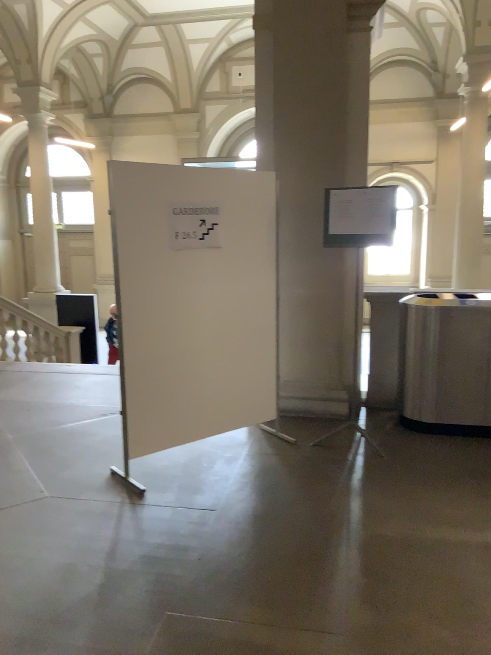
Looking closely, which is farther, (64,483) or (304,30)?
(304,30)

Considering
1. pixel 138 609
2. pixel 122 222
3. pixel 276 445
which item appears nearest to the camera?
pixel 138 609

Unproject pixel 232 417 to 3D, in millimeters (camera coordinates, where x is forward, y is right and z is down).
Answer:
(3873, -98, 648)

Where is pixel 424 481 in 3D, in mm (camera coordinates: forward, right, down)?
(3346, 1090, 952)

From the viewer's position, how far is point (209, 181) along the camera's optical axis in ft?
11.5

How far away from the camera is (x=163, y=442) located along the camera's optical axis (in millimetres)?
3578

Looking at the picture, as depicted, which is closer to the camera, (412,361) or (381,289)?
(412,361)

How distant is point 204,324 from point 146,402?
63cm

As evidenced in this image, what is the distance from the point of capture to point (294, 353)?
4.57m

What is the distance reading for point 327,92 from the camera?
165 inches

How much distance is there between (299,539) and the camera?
2732mm

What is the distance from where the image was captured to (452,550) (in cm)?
263

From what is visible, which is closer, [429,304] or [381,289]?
[429,304]

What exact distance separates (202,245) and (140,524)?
1.71 metres

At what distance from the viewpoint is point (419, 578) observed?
2416mm

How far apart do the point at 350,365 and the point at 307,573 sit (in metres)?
2.27

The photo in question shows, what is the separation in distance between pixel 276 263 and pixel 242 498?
2012 millimetres

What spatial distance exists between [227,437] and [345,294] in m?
1.48

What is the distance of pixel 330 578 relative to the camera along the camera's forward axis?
242 cm

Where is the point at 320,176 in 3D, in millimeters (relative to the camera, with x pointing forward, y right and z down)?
(4289, 574, -1170)

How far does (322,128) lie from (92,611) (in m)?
3.57

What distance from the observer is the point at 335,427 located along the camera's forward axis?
4301 millimetres

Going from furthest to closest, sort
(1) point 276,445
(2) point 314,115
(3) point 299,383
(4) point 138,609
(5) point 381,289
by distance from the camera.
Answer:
(5) point 381,289, (3) point 299,383, (2) point 314,115, (1) point 276,445, (4) point 138,609
